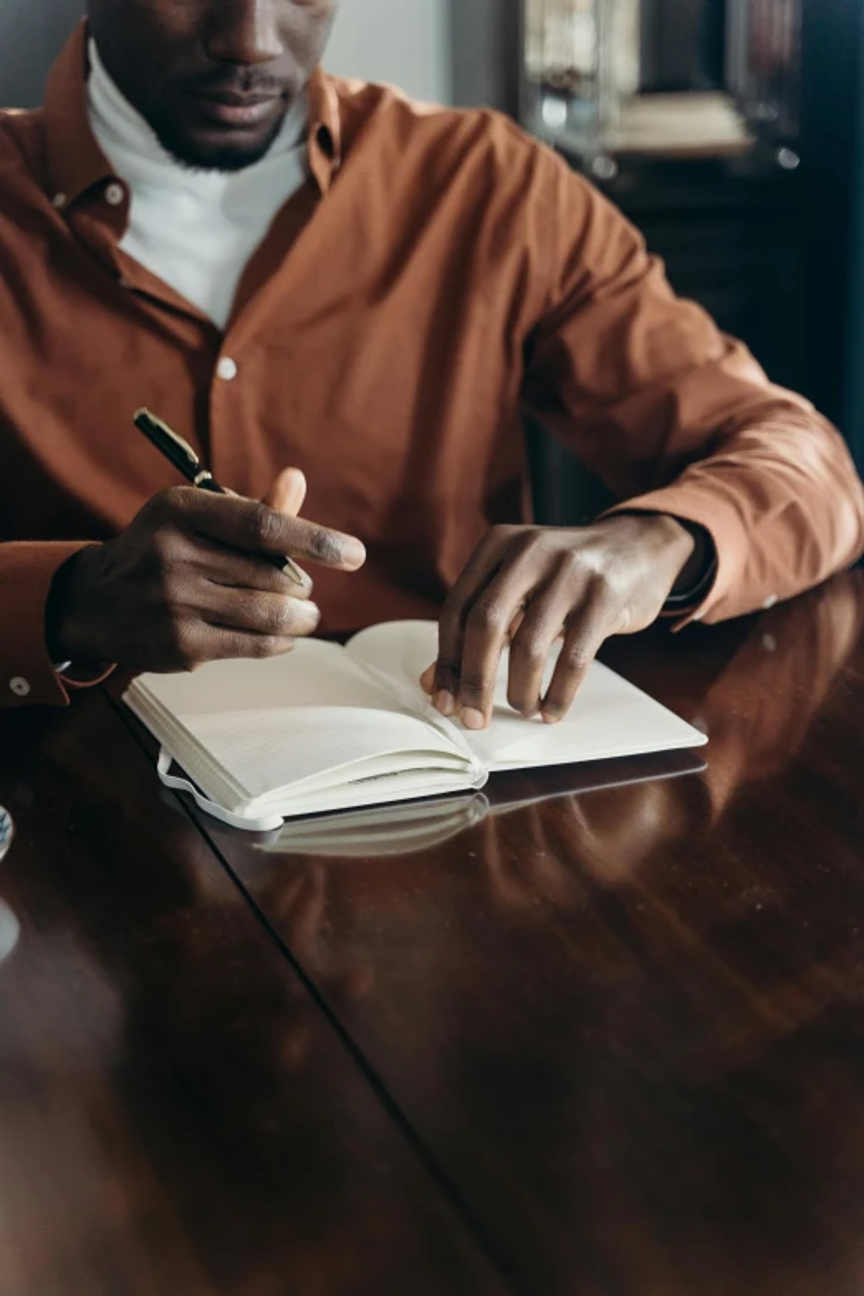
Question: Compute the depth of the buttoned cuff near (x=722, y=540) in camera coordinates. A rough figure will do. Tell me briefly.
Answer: It's 125 cm away.

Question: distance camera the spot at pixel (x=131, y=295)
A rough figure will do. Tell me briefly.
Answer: The spot at pixel (x=131, y=295) sits about 141 cm away.

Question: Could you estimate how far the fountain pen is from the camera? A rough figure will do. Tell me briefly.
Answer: The camera is 113 cm from the fountain pen.

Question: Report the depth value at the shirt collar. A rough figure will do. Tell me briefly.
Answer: Looks like 141 cm.

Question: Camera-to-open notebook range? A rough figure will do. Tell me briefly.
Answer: It's about 107 cm away.

